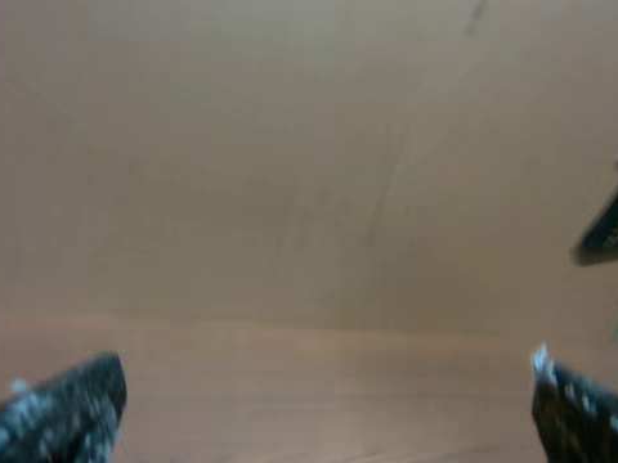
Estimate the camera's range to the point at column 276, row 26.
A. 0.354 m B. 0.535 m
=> B. 0.535 m
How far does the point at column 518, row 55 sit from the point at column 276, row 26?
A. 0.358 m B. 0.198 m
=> A. 0.358 m
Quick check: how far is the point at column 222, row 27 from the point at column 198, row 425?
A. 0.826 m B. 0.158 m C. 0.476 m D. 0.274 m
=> C. 0.476 m
